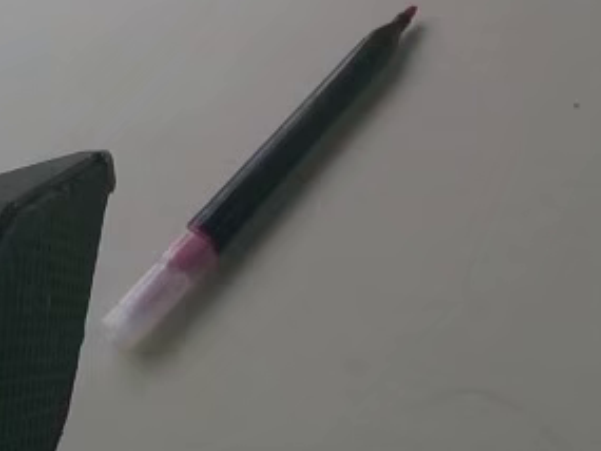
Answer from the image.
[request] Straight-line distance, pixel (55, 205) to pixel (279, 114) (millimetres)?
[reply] 154
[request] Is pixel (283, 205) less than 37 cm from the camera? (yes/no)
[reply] yes
